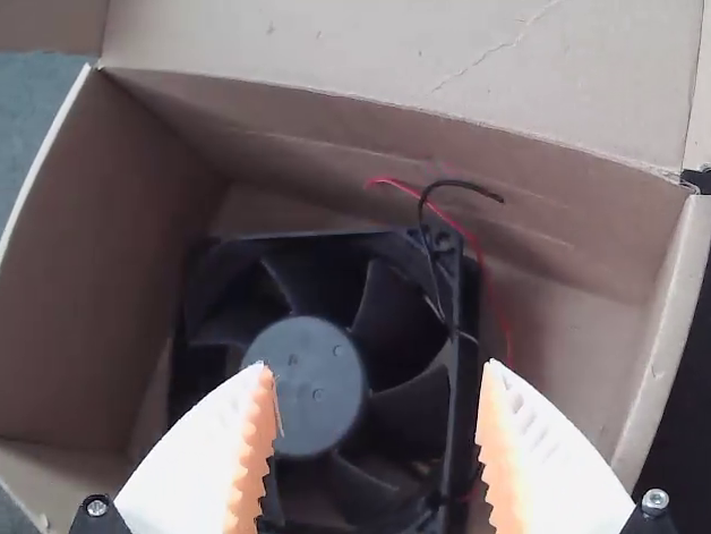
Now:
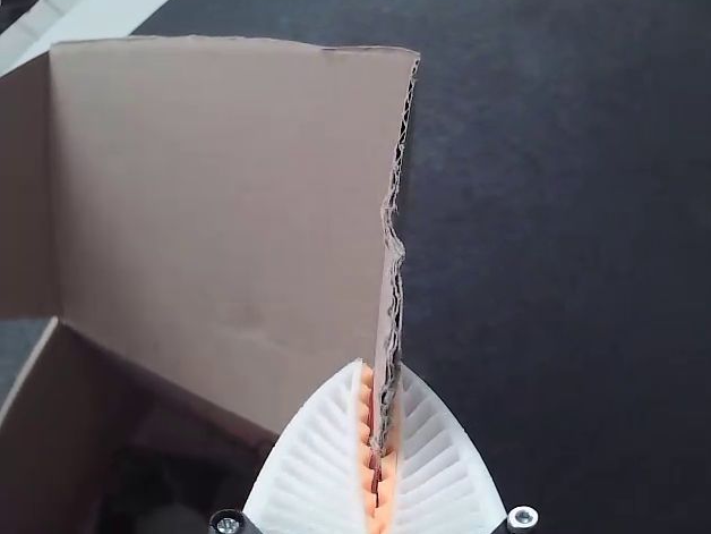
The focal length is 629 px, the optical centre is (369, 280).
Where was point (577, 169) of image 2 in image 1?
out of view
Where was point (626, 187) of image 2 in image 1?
out of view
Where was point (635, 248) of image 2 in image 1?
out of view
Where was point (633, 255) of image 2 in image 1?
out of view
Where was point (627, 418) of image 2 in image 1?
out of view
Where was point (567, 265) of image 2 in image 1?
out of view
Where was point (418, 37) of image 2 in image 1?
out of view
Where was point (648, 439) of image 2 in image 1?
out of view
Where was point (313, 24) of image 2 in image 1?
out of view
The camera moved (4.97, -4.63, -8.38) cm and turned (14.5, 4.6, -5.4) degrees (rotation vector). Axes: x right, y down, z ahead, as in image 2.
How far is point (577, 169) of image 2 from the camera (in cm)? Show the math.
Same point in image 1: out of view, so can't triangulate
Estimated depth ≈ 36.9 cm
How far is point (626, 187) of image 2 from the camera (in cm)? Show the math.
Same point in image 1: out of view, so can't triangulate
Estimated depth ≈ 35.2 cm
